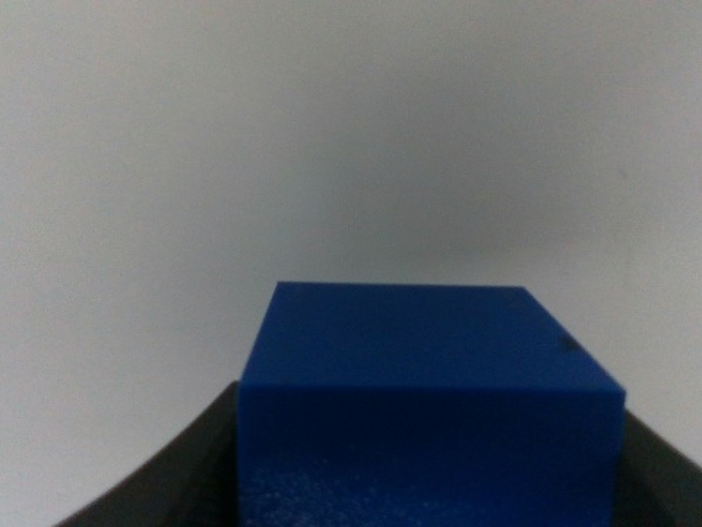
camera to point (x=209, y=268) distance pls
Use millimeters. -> About 201 mm
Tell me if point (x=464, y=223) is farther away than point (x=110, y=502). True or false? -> True
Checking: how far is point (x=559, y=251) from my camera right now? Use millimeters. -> About 210 mm
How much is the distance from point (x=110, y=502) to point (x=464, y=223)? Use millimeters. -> About 148 mm
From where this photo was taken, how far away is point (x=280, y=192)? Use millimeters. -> About 199 mm
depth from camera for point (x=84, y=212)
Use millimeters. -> About 194 mm
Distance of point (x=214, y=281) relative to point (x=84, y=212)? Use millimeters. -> About 42 mm
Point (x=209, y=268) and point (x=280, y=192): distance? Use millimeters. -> About 31 mm
